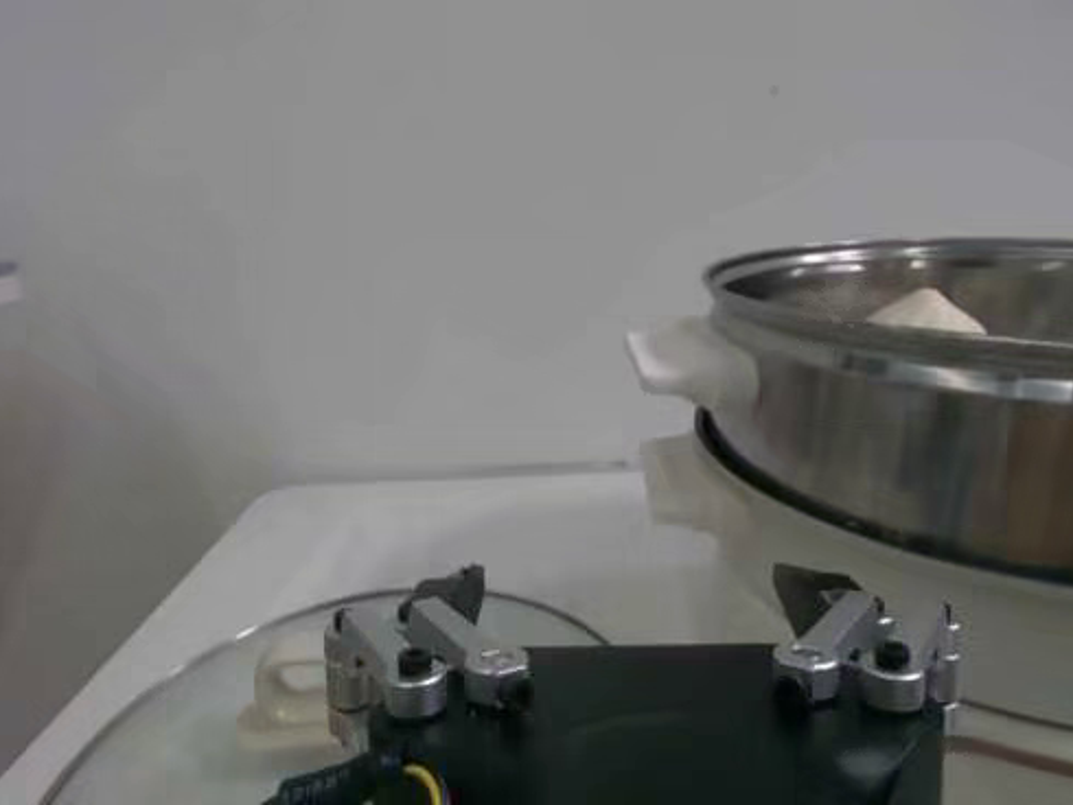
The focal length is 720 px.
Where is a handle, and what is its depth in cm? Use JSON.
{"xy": [690, 364], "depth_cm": 28.4}
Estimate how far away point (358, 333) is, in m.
0.63
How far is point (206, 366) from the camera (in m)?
0.63
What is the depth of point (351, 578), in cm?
50.7
